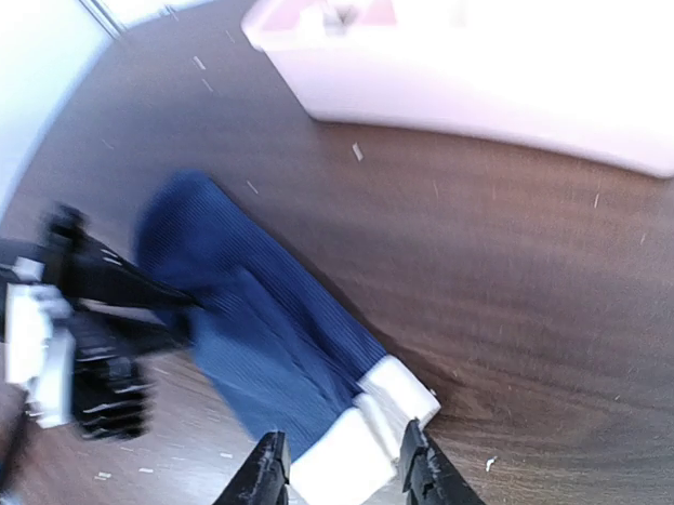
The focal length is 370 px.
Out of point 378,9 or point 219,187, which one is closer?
point 378,9

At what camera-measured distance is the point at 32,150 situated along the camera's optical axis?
0.449 meters

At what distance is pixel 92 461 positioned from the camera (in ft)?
0.697

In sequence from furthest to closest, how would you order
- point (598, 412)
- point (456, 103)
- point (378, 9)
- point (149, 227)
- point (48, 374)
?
point (149, 227) → point (378, 9) → point (456, 103) → point (598, 412) → point (48, 374)

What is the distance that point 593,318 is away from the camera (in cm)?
16.1

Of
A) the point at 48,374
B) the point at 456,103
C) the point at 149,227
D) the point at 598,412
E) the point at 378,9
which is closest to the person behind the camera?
the point at 48,374

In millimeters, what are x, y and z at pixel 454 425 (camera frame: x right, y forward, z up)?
(59, 164, -87)

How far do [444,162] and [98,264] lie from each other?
8.42 inches

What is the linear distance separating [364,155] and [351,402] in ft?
0.512

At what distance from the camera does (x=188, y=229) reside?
253 millimetres

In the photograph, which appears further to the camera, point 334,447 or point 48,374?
point 334,447

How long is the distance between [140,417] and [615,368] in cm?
21.9

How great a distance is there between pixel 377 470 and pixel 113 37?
772 millimetres

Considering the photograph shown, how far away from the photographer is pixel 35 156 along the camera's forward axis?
1.430 ft

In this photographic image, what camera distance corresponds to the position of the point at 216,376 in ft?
0.671

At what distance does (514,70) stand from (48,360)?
239 millimetres

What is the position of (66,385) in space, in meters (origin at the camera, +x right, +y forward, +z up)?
(-0.087, 0.091, -0.043)

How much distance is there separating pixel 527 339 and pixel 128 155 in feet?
1.252

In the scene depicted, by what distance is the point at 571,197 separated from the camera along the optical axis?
188mm

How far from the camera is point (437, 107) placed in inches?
8.19

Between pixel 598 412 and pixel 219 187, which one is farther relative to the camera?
pixel 219 187

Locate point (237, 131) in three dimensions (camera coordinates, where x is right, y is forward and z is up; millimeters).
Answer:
(-83, 287, 101)

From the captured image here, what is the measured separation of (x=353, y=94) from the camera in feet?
0.728
